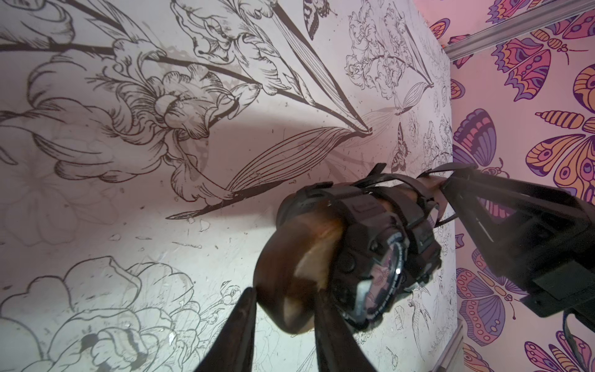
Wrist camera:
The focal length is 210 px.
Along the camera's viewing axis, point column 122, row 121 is 117 millimetres out.
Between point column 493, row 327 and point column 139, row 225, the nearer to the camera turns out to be point column 139, row 225.
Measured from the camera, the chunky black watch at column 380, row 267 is 95 millimetres away.
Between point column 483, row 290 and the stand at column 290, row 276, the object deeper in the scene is point column 483, row 290.
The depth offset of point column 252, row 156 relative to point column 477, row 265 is -404 millimetres.
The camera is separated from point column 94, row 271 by 108 millimetres.
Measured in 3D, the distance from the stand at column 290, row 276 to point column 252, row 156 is 108 millimetres.
